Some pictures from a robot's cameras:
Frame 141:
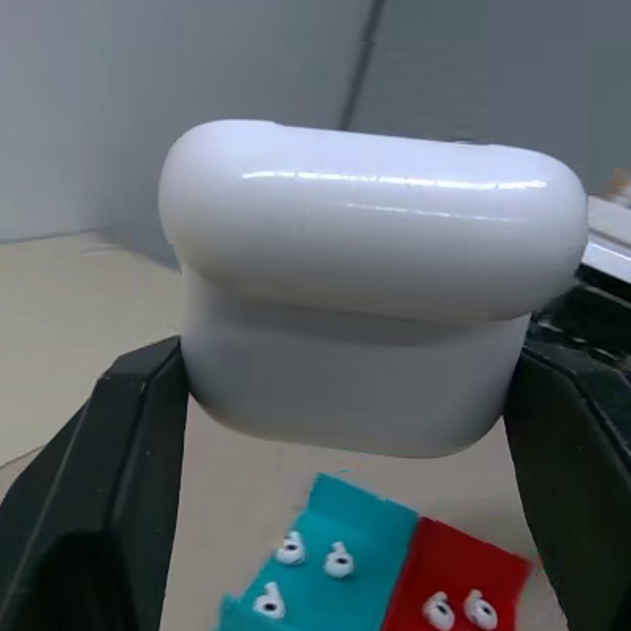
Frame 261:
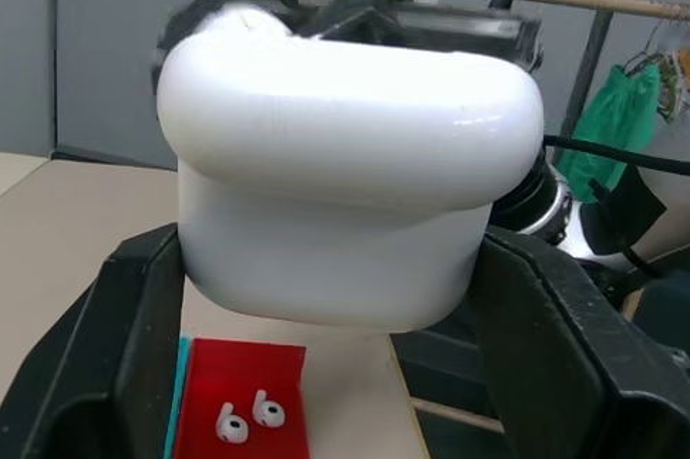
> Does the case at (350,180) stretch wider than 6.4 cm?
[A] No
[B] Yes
A
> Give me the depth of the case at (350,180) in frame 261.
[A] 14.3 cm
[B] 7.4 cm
B
